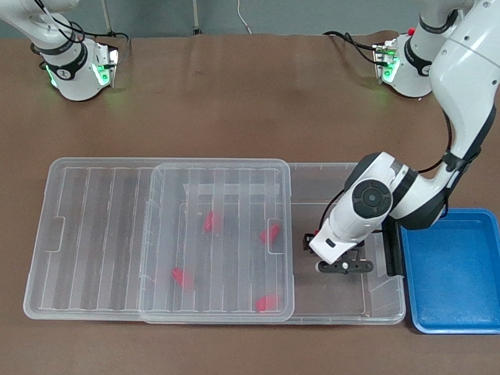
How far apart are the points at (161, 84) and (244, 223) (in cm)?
64.5
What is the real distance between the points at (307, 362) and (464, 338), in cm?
39.8
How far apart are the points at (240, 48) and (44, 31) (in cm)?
59.3
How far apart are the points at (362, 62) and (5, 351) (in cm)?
134.5
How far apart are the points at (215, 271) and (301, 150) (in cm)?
51.4
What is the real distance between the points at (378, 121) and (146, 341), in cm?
93.1
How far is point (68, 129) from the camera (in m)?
1.27
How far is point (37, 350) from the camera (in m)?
1.03
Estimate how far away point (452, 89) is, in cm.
66.0
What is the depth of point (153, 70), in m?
1.34
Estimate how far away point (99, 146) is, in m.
1.25
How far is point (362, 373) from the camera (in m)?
1.00
